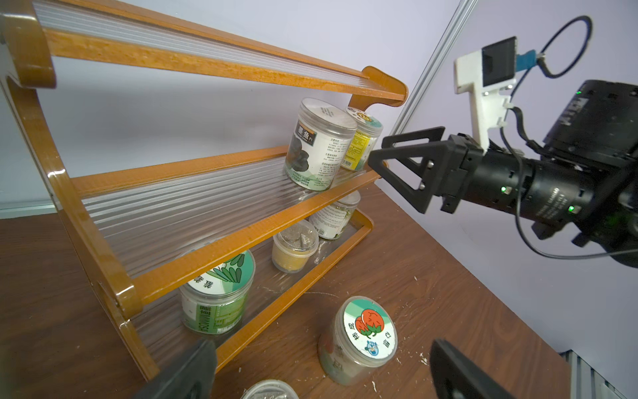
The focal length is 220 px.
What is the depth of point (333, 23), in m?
0.449
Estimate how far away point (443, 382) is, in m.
0.081
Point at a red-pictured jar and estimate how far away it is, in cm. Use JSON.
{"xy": [362, 339], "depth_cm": 27.6}
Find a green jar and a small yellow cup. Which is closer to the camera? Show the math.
Green jar: pixel (213, 304), depth: about 24.6 cm
Small yellow cup: pixel (293, 251), depth: about 35.6 cm
Comparison: 24.6 < 35.6
Answer: green jar
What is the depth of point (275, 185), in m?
0.310
